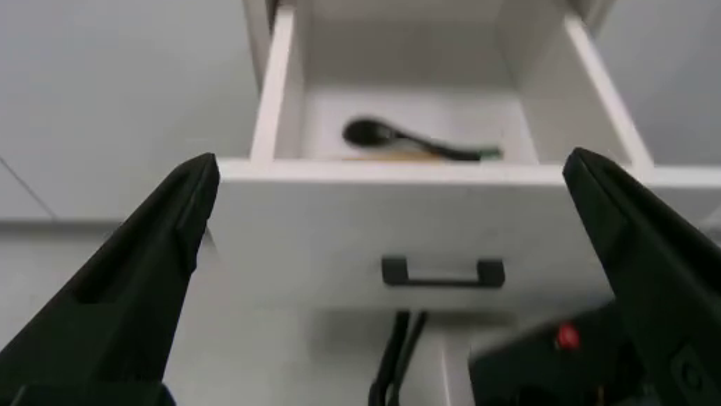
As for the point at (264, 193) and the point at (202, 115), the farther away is the point at (202, 115).
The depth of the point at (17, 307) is 30 in.
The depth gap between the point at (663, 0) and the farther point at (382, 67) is 7 in.
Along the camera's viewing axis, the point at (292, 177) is 11 in out.
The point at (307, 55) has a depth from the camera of 24 in.
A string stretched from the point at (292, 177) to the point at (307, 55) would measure 15 in.
